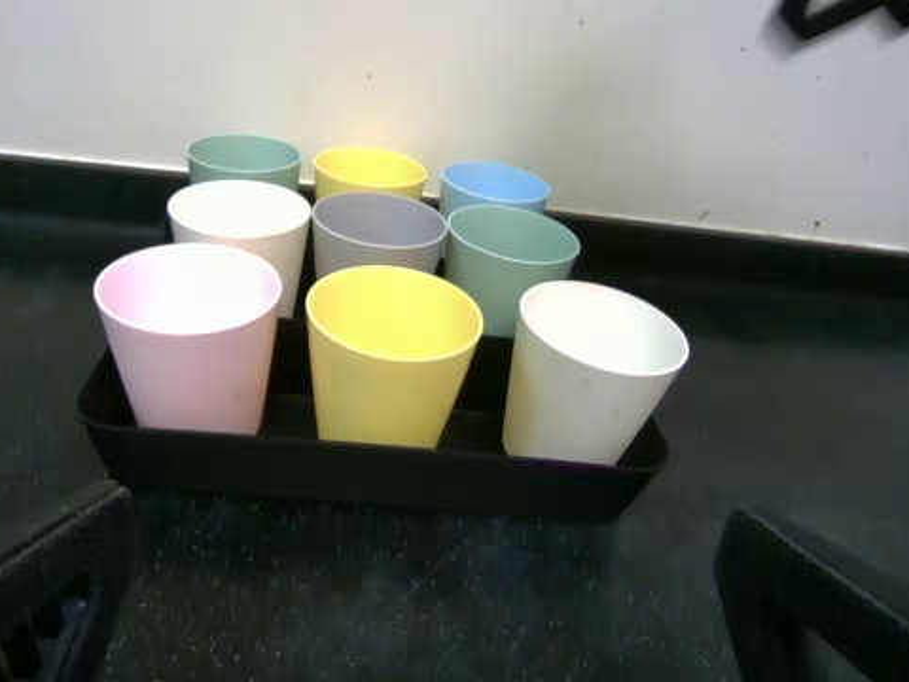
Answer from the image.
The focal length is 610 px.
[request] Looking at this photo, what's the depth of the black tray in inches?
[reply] about 10.9 inches
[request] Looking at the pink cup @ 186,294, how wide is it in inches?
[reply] about 2.6 inches
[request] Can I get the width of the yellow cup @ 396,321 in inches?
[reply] about 2.6 inches
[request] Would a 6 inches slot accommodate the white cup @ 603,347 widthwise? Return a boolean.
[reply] true
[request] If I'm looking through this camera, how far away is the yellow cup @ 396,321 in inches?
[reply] about 12.1 inches
